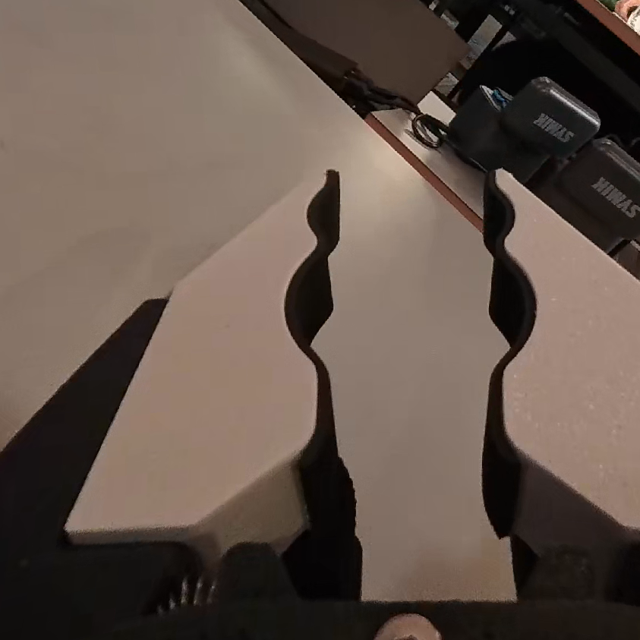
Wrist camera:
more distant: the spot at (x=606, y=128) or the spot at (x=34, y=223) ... the spot at (x=606, y=128)
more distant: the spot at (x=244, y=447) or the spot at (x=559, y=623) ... the spot at (x=244, y=447)
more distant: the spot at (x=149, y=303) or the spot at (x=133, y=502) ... the spot at (x=149, y=303)
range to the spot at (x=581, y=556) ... 0.061 m
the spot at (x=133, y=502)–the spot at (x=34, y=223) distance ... 0.147 m
